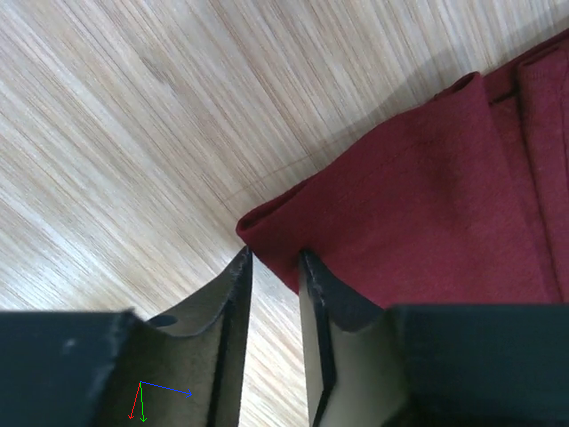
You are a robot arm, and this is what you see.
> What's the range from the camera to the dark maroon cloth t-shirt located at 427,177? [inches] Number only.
5.4
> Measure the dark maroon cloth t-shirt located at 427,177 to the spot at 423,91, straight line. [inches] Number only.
1.3
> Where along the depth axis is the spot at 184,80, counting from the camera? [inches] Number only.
4.7
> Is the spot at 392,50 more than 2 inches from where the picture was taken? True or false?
true
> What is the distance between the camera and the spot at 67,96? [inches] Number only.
4.7
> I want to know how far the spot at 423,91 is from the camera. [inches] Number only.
4.9
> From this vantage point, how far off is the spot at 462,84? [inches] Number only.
4.7
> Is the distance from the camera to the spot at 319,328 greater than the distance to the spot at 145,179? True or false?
false
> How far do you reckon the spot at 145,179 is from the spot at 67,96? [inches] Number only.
1.5
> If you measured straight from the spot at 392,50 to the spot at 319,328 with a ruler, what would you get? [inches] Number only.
3.8
